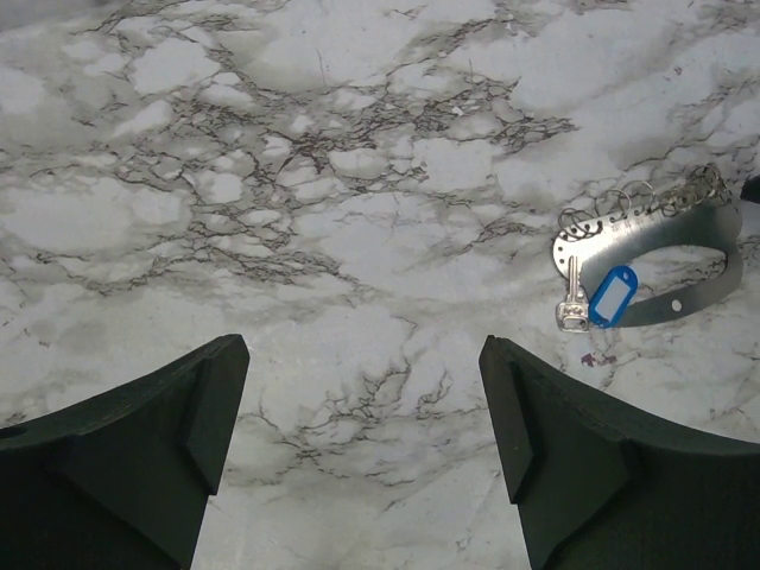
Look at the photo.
**Estimate the distance between the fingertips and the silver key seen at (x=574, y=309). (in cm) Leave out the unit.**
21.4

**how far is the blue-tagged key seen at (x=615, y=291) in front of gripper along the direction its pointing
(in cm) Leave out the unit.**
12.2

**Need the left-right offset of the blue-tagged key seen at (x=615, y=291) wrt the fingertips. (in cm) Leave out the unit. Positive means left.**
-16.6

